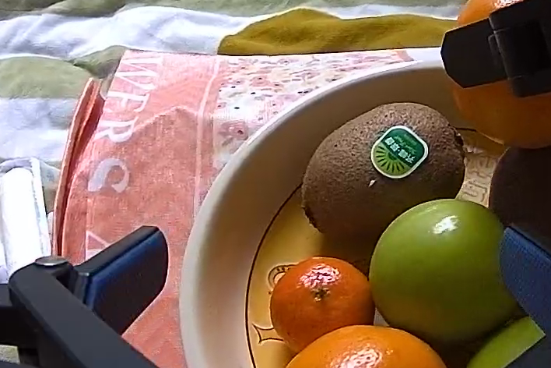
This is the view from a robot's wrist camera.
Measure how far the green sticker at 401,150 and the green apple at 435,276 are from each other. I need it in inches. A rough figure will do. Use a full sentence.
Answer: The direct distance between the green sticker at 401,150 and the green apple at 435,276 works out to 2 in.
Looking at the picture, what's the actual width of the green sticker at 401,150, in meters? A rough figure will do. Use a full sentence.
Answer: The real-world width of the green sticker at 401,150 is close to 0.02 m.
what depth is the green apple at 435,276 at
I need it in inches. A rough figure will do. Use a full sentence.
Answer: Looking through the camera, the green apple at 435,276 is about 7 in away.
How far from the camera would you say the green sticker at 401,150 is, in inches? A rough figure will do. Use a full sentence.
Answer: In this image, the depth of the green sticker at 401,150 is roughly 8 in.
